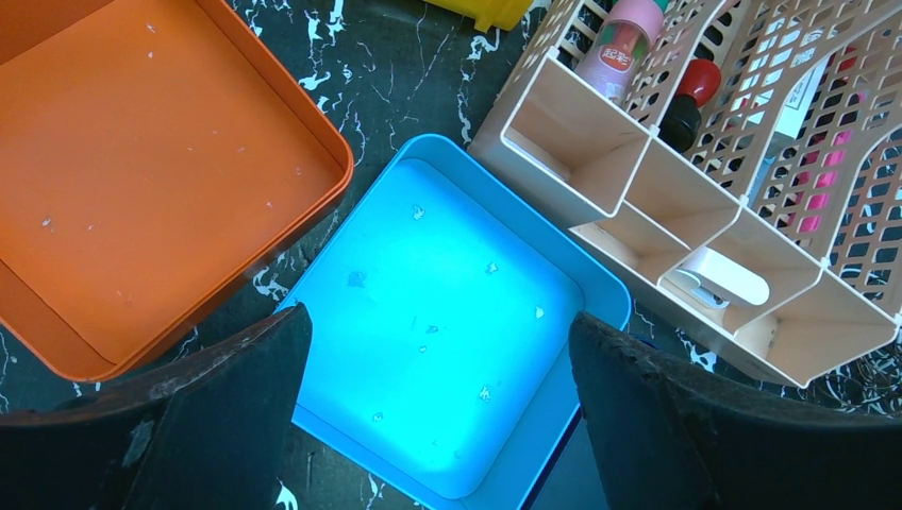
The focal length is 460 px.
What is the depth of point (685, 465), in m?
0.08
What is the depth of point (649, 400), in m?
0.09
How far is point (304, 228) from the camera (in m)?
0.28
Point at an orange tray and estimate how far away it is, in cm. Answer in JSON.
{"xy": [177, 159], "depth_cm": 28.5}
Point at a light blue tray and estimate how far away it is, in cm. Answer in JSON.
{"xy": [446, 286], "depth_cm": 32.8}
